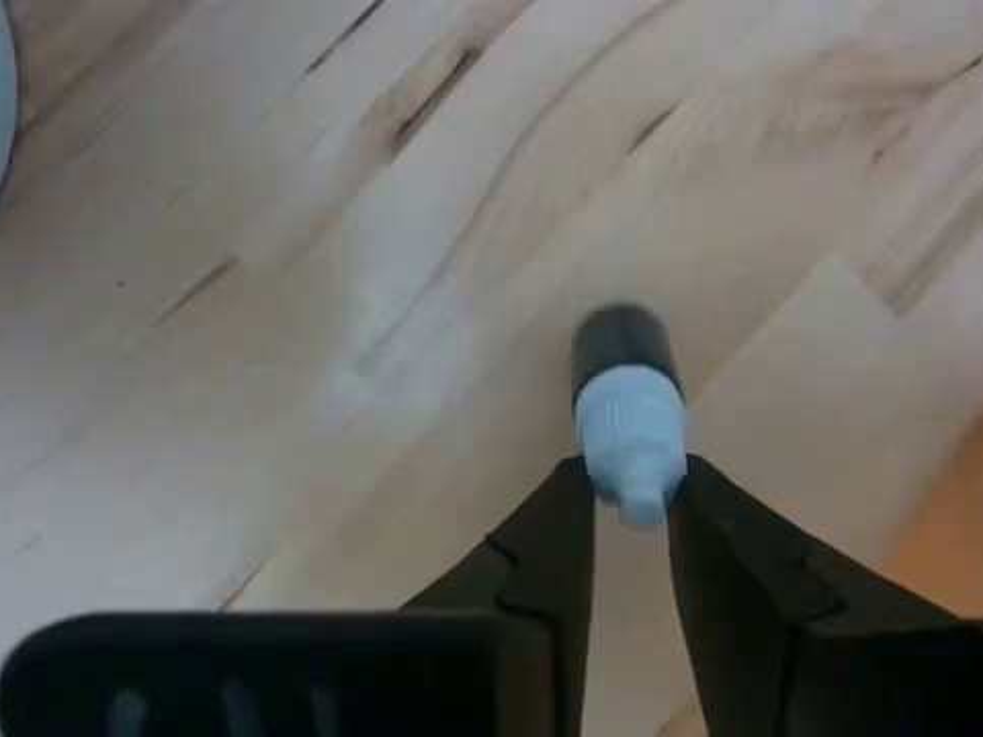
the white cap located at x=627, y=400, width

1.5 centimeters

